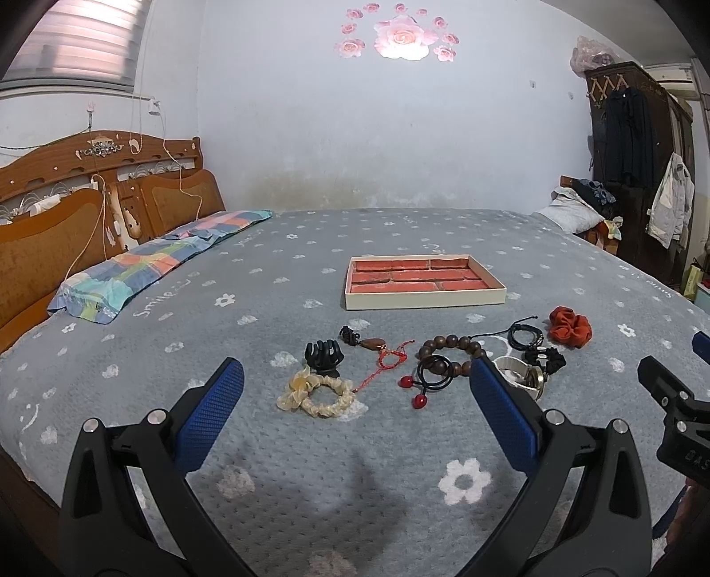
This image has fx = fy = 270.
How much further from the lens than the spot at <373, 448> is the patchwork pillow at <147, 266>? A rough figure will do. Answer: 448 millimeters
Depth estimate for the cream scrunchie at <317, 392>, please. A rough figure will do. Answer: 314 millimeters
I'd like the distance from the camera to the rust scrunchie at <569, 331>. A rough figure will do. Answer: 335 millimeters
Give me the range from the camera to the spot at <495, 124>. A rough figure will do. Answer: 1475 millimeters
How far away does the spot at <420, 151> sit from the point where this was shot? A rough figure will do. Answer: 1598 millimeters
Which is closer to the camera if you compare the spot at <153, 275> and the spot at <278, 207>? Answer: the spot at <153, 275>
